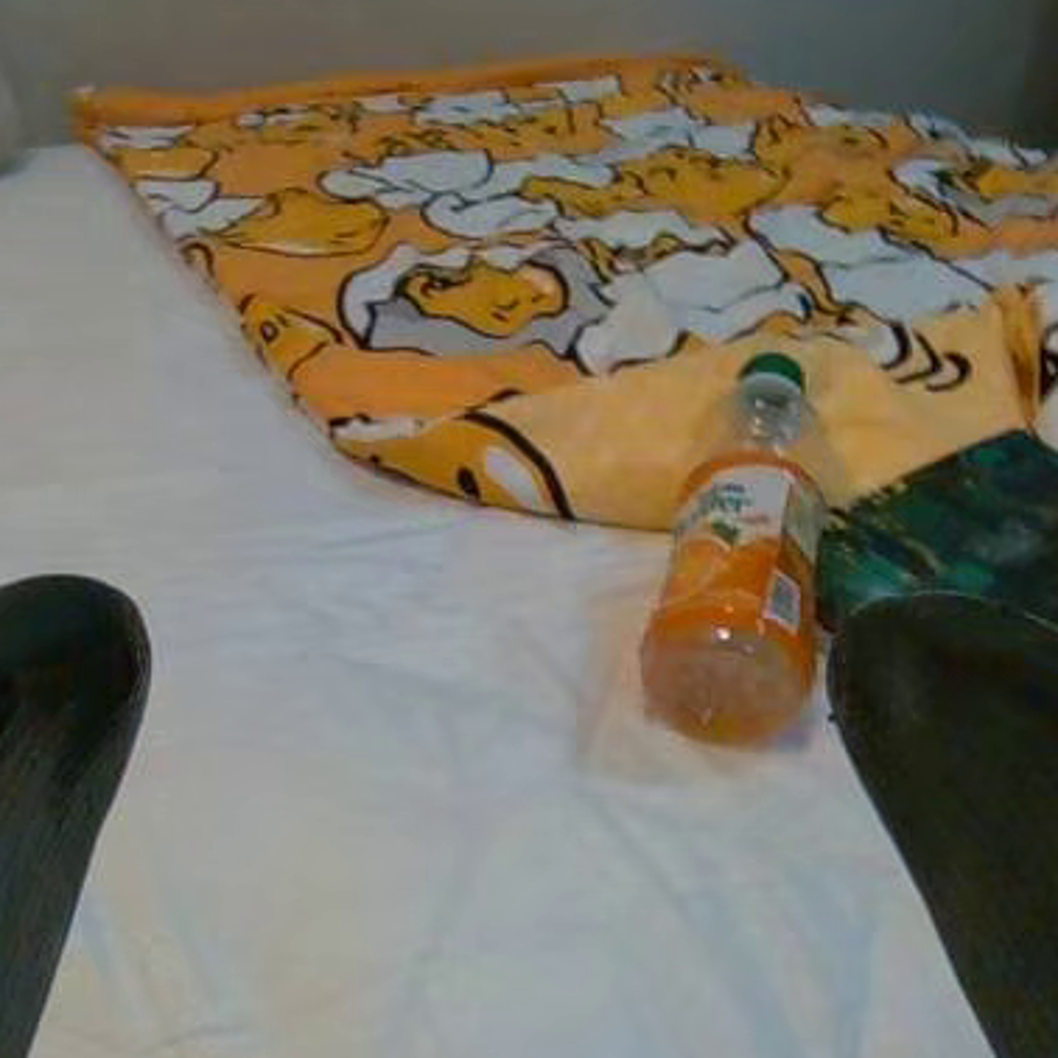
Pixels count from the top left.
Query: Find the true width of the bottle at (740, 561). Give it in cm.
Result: 4.9 centimeters.
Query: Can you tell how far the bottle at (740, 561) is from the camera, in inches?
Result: 14.6 inches.
